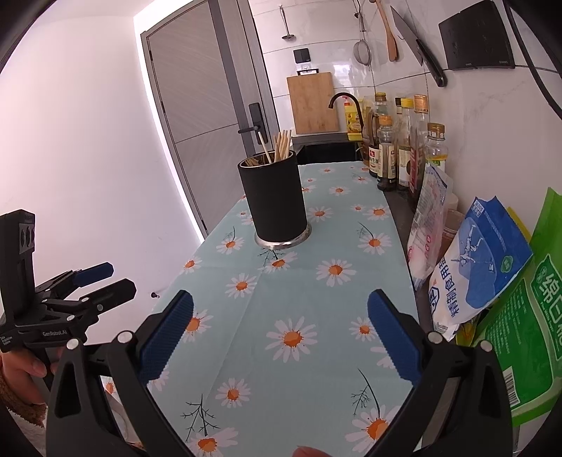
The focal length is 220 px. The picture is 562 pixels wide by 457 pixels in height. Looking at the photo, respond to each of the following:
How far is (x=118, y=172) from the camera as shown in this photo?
3.672 ft

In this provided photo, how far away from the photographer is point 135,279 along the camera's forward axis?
1.274 m

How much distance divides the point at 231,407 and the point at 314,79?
133.3 cm

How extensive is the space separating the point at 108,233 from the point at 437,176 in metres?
1.573

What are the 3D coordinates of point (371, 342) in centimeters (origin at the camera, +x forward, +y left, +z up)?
(21.8, -11.0, -13.1)

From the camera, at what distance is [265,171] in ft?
1.103

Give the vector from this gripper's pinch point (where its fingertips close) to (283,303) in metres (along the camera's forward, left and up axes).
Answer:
(0.172, -0.005, -0.065)

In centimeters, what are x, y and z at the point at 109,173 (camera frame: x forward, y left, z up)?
(105.4, 112.2, 39.1)

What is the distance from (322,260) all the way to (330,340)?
0.150 m

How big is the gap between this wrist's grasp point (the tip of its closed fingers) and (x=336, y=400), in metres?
0.156

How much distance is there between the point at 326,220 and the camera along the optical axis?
458 mm

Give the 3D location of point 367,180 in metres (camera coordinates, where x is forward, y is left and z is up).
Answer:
(0.595, -0.262, 0.157)

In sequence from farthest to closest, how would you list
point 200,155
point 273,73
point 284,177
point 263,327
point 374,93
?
1. point 200,155
2. point 273,73
3. point 374,93
4. point 284,177
5. point 263,327

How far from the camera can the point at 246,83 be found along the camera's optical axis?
43.16 inches

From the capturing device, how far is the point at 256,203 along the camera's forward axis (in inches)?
14.91

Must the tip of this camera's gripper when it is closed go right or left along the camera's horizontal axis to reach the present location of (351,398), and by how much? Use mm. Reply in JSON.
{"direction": "right", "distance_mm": 74}

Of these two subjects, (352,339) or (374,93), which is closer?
(352,339)

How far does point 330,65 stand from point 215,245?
44.60 inches

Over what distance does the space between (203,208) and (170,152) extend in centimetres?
56.8

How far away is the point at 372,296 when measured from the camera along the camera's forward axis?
0.342 ft

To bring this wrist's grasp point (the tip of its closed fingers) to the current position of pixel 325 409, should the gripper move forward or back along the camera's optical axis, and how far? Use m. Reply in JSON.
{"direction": "forward", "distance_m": 0.035}

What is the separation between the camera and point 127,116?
3.616 feet

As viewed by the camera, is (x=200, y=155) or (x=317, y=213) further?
(x=200, y=155)

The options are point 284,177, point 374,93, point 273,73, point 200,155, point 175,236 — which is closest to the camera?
point 284,177

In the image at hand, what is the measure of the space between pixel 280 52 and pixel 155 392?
1455 mm

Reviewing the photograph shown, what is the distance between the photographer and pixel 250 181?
354 mm

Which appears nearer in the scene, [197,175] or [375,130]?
[375,130]
